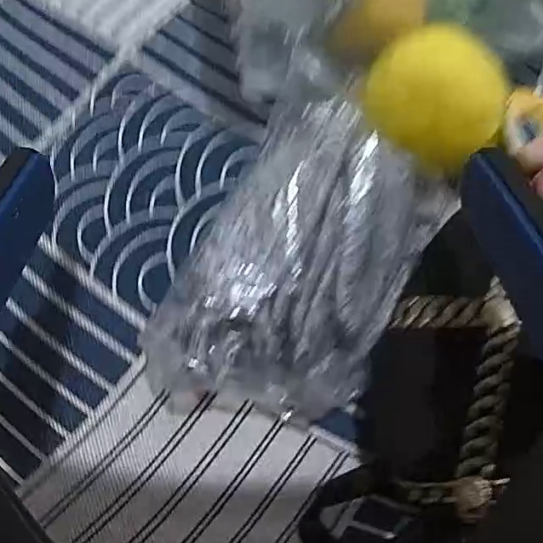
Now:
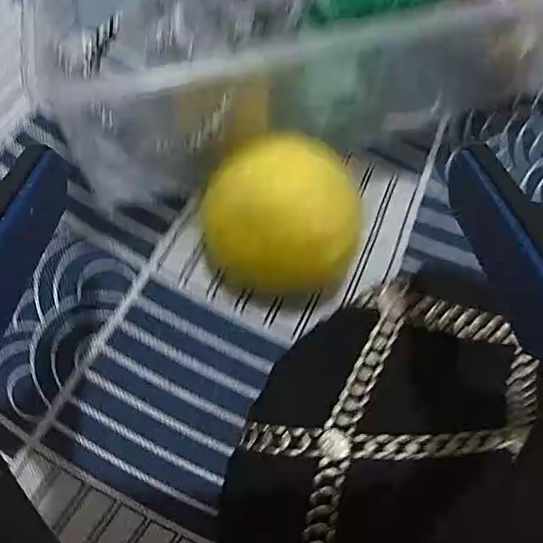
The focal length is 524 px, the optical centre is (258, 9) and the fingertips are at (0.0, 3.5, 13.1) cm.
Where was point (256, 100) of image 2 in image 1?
out of view
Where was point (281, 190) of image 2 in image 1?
[445, 65]
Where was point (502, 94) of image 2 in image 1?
out of view
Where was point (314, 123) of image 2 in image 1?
[458, 19]
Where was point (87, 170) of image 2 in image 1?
[243, 55]
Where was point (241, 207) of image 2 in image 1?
[407, 79]
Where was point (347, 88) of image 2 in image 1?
out of view
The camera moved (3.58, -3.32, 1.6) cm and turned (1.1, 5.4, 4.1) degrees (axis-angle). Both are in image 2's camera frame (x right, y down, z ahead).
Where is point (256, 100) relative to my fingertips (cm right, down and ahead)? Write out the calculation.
Same point in image 1: out of view, so can't triangulate
Estimated depth: about 14.3 cm
Right of the camera = (x - centre x) * depth / focal length = (256 - 258) * 14.3 / 524 = -0.1 cm
Down from the camera = (y - centre y) * depth / focal length = (100 - 9) * 14.3 / 524 = 2.5 cm
From the fingertips = (right, down, depth) - fingertips = (-0.1, 2.5, 14.3) - (0.0, 3.5, 13.1) = (-0.1, -1.0, 1.2) cm
If I closed now, would that point be between the fingertips? maybe
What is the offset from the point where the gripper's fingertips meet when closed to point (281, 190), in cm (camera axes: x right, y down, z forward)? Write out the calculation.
Same point in image 1: (445, 65)
Lens distortion: small
Without the rotation = (445, 65) rotated by (-1.1, -5.4, -4.1) degrees = (395, 62)
Shift in y = 62 - 190 = -128 px
Pixels from centre = 62 - 9 = 53 px
Depth = (focal length * move down - pixels from centre * move ahead) / shift = (524 * (-3.32) - 53 * 1.6) / (-128) = (-1739.68 - 84.8) / (-128) = -1824.48 / (-128) = 14.3 cm
Right of the camera: about 0.6 cm
Down from the camera: about 5.1 cm
From the fingertips = (right, down, depth) - fingertips = (0.6, 5.1, 14.3) - (0.0, 3.5, 13.1) = (0.6, 1.6, 1.2) cm
If I closed now, would that point be between the fingertips? no
